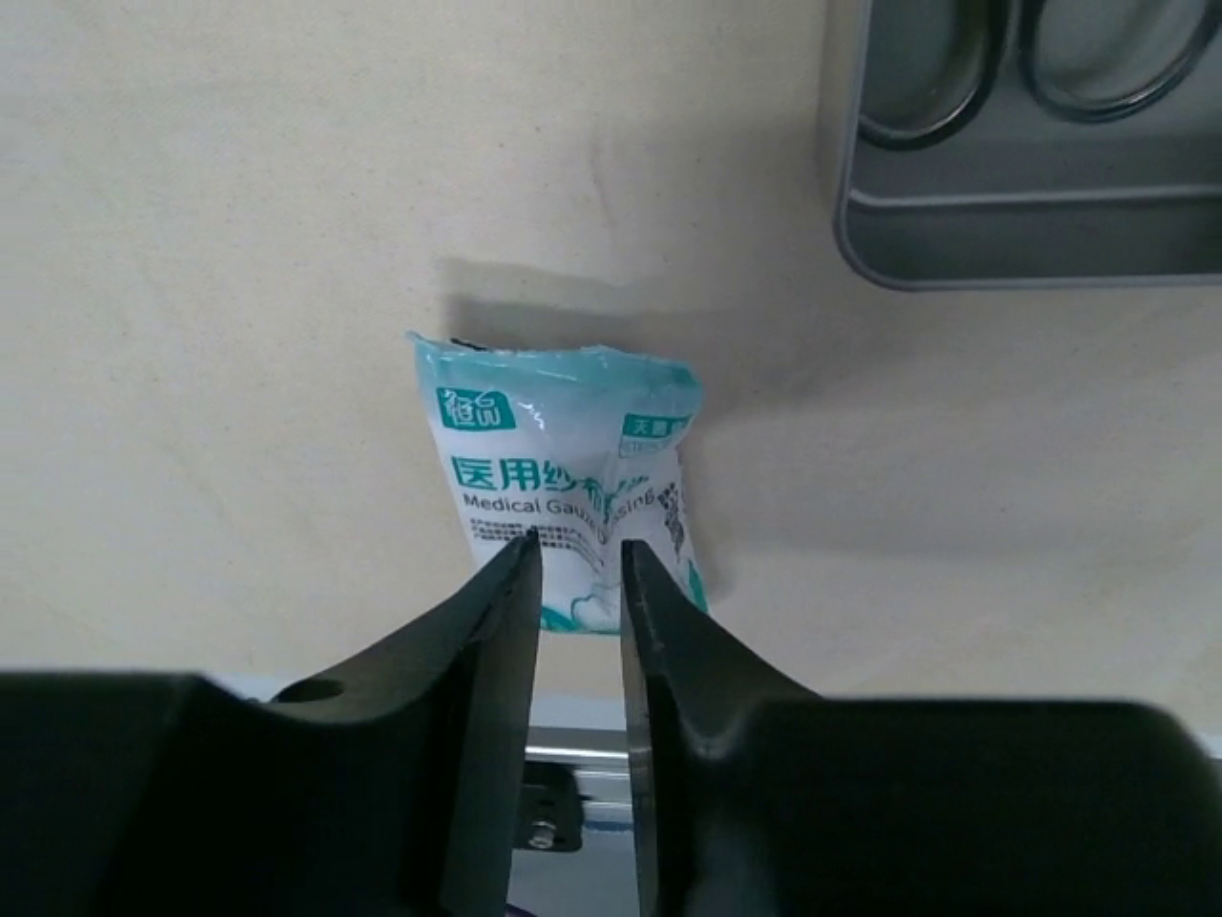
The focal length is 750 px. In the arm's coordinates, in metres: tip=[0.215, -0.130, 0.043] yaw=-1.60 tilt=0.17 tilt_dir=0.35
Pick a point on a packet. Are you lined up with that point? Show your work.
Packet: pixel (558, 440)
Going straight down, the gripper lands at: (583, 519)
Error right in the image ≈ -0.005 m
Error up in the image ≈ 0.022 m
Image right, in the arm's axes = (cos(yaw), sin(yaw)) = (cos(-1.60), sin(-1.60)) = (-0.029, -1.000)
Image up, in the arm's axes = (-sin(yaw), cos(yaw)) = (1.000, -0.029)
Move = error right × image right + error up × image up = -0.005 × (-0.029, -1.000) + 0.022 × (1.000, -0.029) = (0.022, 0.004) m
New position = tip + move = (0.215, -0.130) + (0.022, 0.004) = (0.237, -0.126) m
Distance to move = √(0.022² + 0.004²) = 0.022 m
Lined up (within 0.02 m)? 0.022 ≥ 0.02, so no
